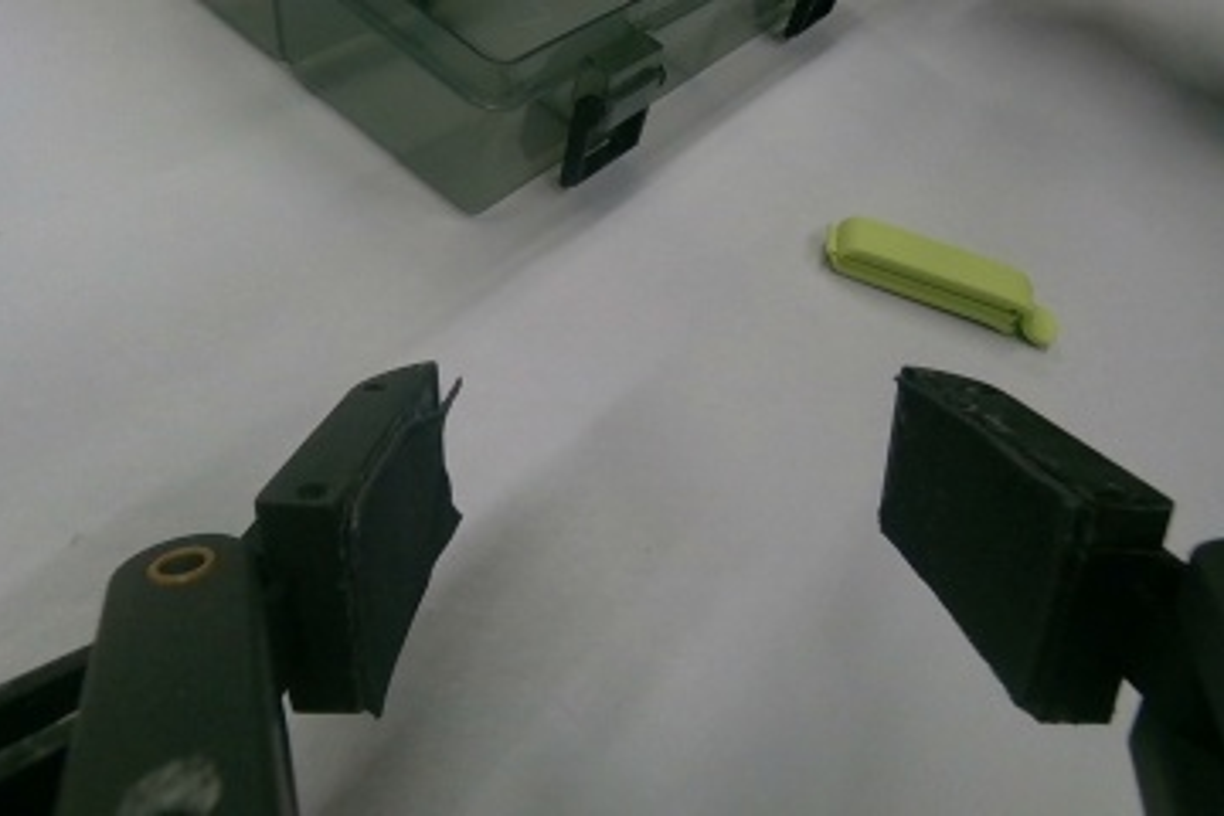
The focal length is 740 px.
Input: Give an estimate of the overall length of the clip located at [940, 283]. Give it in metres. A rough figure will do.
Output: Somewhere around 0.07 metres.
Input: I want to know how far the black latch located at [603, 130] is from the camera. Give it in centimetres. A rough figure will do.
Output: 17 centimetres, roughly.
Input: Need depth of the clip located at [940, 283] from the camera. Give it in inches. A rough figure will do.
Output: Depth: 7 inches.
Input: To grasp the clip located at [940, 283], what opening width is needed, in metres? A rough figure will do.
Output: Just about 0.02 metres.
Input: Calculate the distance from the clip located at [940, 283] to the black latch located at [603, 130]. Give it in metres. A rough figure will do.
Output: Close to 0.09 metres.
